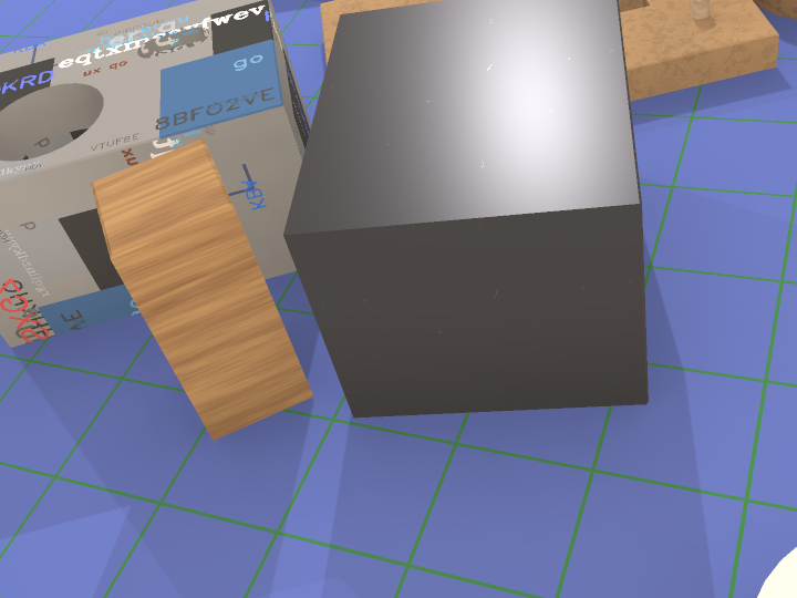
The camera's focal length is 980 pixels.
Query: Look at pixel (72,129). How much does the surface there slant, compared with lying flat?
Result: 90°
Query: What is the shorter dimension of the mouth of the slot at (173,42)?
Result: 11 millimetres
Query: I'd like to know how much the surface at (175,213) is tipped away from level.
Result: 0°
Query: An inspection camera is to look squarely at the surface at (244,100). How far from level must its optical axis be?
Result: 90°
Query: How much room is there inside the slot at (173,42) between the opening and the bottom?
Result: 5 millimetres
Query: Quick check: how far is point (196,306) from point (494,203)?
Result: 73 millimetres
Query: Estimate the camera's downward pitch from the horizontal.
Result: 44°
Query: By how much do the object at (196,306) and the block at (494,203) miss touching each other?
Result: 12 millimetres
